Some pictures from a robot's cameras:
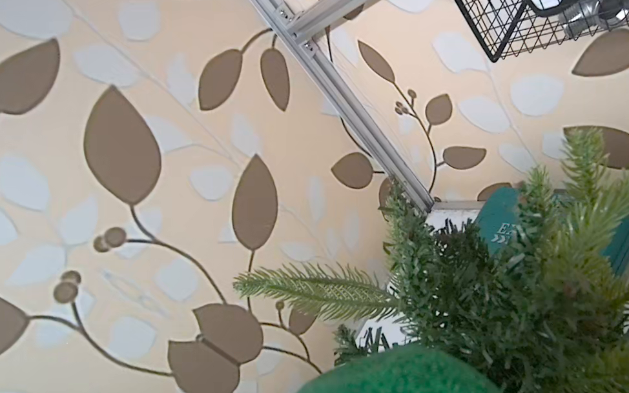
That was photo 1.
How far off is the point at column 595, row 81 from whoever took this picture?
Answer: 19.7 inches
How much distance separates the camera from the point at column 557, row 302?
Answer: 5.8 inches
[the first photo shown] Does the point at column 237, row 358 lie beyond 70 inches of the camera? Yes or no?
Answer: no
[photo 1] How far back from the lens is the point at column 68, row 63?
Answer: 26.1 inches
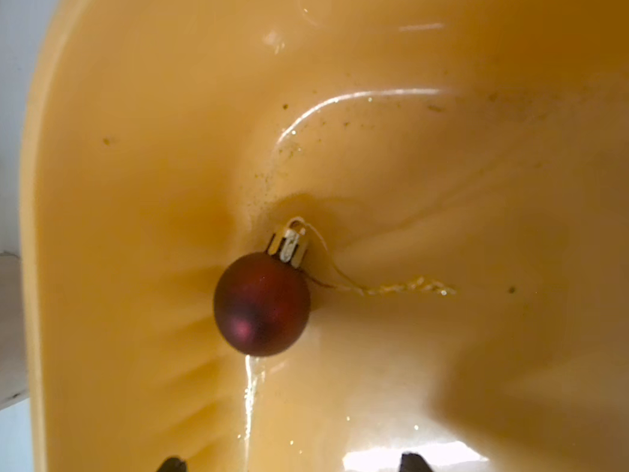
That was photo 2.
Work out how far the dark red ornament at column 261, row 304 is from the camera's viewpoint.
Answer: 4.2 inches
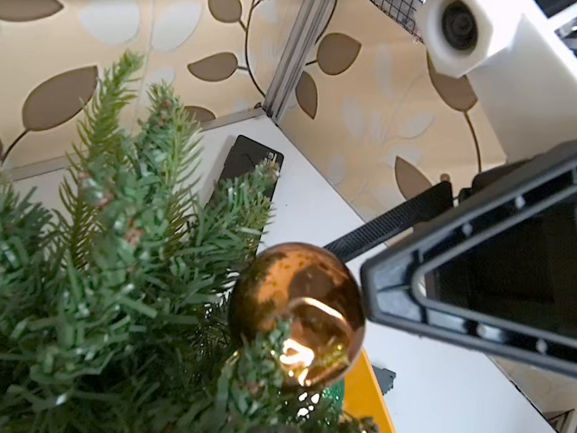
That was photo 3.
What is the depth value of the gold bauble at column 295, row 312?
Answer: 4.7 inches
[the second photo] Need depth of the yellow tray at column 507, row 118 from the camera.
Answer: 3.8 inches
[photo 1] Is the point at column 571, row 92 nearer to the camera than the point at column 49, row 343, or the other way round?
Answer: the point at column 571, row 92
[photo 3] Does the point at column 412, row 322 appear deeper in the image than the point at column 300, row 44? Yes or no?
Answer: no
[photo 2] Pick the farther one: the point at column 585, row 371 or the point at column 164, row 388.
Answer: the point at column 164, row 388
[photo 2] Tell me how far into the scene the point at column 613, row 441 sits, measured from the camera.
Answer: 3.7 inches
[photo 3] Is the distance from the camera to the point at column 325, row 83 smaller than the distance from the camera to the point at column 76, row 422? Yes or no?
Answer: no
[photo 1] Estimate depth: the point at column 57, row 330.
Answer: 25.3 inches
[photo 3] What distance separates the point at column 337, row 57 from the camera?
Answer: 30.0 inches
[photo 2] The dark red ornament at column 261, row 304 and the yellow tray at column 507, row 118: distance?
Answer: 2.8 inches
